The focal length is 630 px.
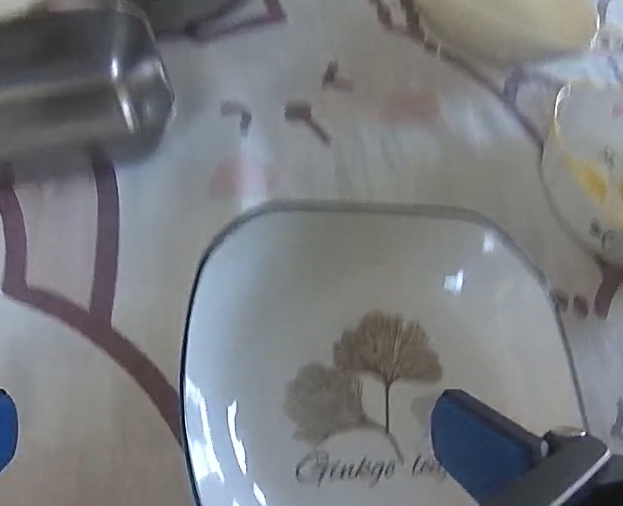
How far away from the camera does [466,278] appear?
327mm

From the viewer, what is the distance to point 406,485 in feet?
0.917

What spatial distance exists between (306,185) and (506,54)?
0.212 meters

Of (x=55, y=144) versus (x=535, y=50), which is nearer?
(x=55, y=144)

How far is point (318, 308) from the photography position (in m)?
0.318

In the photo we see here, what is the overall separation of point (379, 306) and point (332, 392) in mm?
56

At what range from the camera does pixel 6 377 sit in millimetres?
257

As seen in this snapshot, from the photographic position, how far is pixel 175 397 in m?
0.276

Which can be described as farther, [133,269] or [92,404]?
[133,269]

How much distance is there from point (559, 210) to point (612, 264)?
5.3cm

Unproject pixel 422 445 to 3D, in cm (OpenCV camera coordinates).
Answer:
(5.5, 9.2, 29.2)

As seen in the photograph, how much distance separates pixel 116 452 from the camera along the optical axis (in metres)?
0.254

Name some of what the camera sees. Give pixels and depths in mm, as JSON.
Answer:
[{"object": "steel tray", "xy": [40, 98], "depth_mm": 344}, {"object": "square white plate", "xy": [377, 351], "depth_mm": 311}]

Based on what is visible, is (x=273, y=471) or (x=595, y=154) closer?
(x=273, y=471)

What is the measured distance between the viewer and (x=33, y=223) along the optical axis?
30.3 cm

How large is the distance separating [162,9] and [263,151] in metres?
0.119

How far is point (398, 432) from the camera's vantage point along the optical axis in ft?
0.957

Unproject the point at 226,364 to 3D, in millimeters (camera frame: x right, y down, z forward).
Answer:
(-39, 51, 283)
